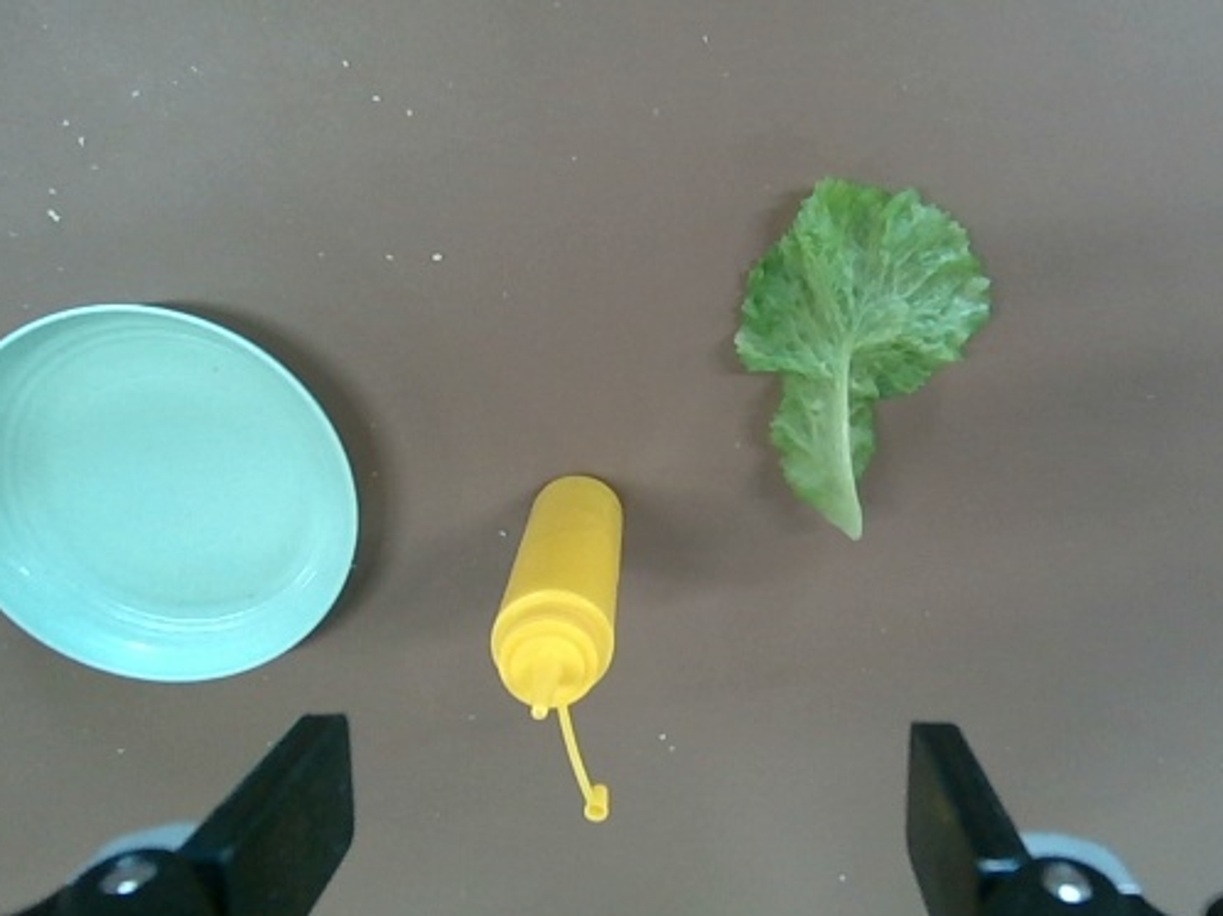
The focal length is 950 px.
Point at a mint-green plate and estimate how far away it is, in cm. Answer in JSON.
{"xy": [146, 489], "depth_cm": 48.0}
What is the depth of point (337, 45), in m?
0.429
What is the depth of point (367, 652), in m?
0.517
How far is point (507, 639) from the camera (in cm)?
35.4
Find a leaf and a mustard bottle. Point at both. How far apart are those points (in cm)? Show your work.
Leaf: at (868, 300), depth ≈ 45.8 cm
Mustard bottle: at (561, 595), depth ≈ 36.2 cm
Difference in the image plane ≈ 18.1 cm
Depth difference = 45.8 - 36.2 = 9.6 cm
Distance = √(difference in the image plane² + depth difference²) = √(18.1² + 9.6²) = 20.5 cm
